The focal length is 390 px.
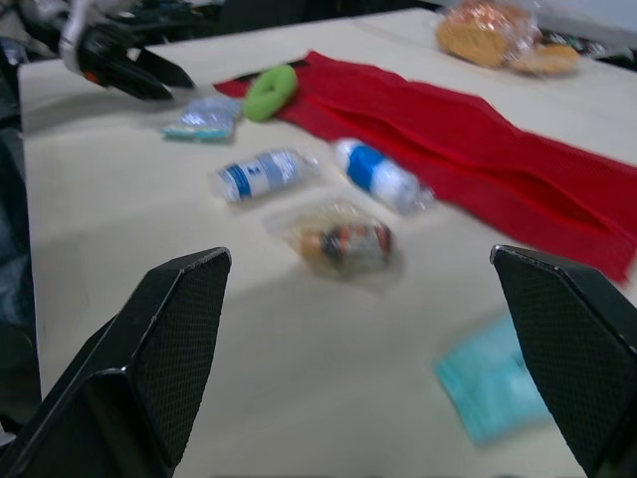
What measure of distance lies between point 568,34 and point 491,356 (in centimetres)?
67.7

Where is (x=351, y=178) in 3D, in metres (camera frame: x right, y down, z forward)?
(0.027, -0.050, 0.330)

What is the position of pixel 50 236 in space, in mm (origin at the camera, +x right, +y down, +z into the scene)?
(-193, -1, 275)

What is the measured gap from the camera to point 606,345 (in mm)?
62

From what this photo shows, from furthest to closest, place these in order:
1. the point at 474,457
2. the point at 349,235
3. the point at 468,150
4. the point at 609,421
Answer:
1. the point at 468,150
2. the point at 349,235
3. the point at 474,457
4. the point at 609,421

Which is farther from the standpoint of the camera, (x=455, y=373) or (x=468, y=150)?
(x=468, y=150)

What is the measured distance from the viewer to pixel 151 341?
61mm

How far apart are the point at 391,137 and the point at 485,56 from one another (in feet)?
1.035

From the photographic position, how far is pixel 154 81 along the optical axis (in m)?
0.432

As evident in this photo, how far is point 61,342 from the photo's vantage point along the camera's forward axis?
0.208m

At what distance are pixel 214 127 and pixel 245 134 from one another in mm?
32

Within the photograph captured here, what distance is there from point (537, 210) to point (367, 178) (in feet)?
0.437

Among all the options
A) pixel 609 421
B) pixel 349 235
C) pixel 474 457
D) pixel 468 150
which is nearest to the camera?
pixel 609 421

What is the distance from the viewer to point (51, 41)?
40.9 centimetres

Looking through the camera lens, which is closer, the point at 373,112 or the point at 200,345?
the point at 200,345

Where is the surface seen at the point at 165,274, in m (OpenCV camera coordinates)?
(-0.030, 0.007, 0.076)

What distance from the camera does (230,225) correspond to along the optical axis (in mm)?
289

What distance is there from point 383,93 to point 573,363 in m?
0.440

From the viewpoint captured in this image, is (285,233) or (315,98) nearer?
(285,233)

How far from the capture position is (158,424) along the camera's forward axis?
0.062 meters

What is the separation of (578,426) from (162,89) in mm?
475

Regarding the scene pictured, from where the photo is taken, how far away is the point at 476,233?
28.7 cm

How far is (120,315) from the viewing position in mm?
66
